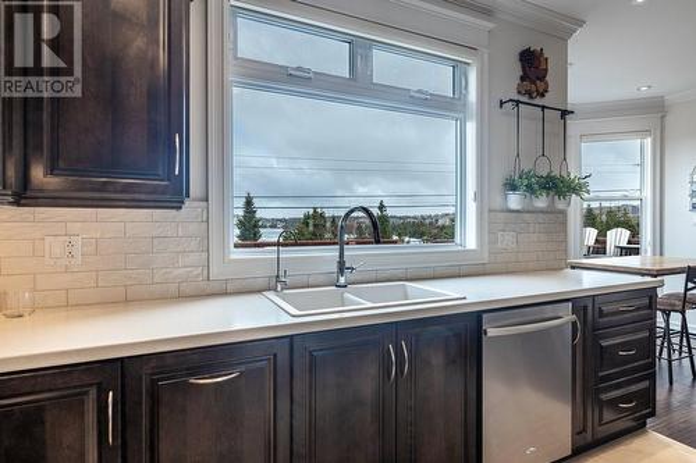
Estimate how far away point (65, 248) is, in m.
1.747
